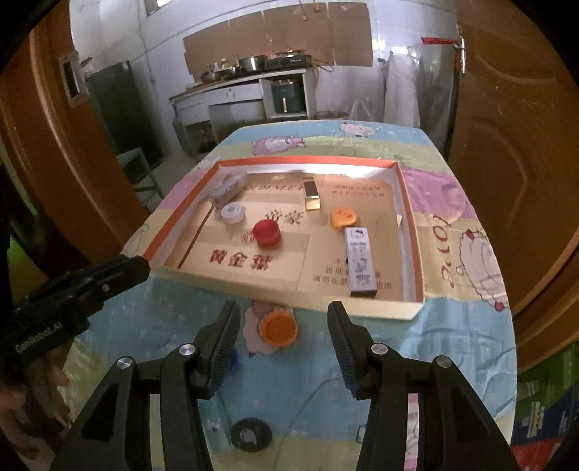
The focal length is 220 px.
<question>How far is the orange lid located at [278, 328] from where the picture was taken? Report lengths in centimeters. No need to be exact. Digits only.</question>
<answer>18</answer>
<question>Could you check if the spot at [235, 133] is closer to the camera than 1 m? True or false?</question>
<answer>True</answer>
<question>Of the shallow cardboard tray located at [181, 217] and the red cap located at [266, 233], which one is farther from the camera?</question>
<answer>shallow cardboard tray</answer>
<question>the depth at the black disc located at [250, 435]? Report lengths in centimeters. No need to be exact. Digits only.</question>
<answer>12</answer>
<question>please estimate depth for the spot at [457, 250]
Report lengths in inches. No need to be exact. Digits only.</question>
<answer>8</answer>
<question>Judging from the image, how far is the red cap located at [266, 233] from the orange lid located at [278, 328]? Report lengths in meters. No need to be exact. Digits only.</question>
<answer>0.11</answer>
